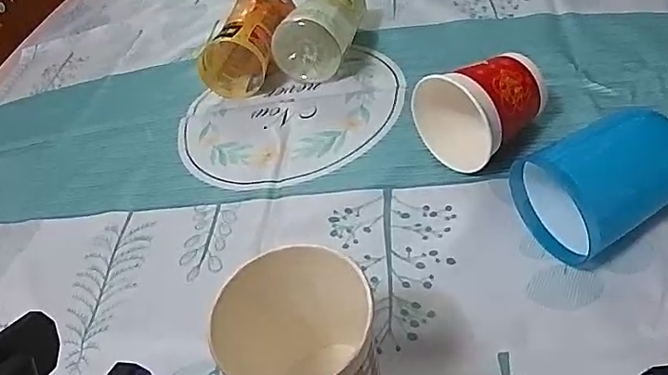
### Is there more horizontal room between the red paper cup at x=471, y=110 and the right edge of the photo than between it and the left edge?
no

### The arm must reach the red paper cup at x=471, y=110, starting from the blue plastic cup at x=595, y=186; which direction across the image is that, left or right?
left

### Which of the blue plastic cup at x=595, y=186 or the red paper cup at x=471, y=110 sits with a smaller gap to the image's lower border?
the blue plastic cup

